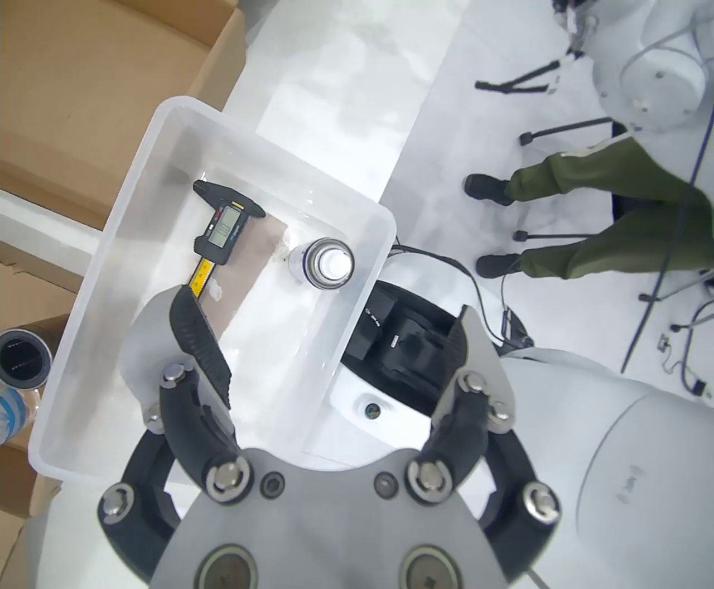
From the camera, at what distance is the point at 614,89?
0.636 ft

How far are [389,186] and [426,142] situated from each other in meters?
0.259

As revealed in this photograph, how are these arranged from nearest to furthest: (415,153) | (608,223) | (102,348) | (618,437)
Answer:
(102,348) → (618,437) → (415,153) → (608,223)

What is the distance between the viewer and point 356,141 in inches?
12.18

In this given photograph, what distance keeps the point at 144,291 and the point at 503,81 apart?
166.2 cm

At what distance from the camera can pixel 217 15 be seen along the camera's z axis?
0.699 ft

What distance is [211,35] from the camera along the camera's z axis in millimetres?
236

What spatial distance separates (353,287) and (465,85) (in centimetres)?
138.4

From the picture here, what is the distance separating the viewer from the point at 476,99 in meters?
1.144

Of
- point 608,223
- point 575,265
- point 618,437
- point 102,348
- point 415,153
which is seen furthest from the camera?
point 608,223

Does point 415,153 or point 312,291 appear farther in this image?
point 415,153

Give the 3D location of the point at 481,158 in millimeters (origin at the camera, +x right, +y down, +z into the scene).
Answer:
(649, -632, 1177)

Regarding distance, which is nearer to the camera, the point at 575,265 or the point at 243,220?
the point at 243,220

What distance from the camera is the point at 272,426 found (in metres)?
0.321

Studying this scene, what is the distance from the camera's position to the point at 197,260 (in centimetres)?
27.7

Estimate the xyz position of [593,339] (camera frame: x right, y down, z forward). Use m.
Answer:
(1.474, 0.241, 1.463)

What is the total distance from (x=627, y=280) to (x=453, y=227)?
132.3 cm

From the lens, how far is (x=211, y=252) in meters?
0.265

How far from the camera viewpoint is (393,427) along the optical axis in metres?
0.810

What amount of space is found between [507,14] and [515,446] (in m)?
1.921

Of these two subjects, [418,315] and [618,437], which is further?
[418,315]

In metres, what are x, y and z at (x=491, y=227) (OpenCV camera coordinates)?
(0.718, -0.327, 1.229)

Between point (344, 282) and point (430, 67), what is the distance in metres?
0.316
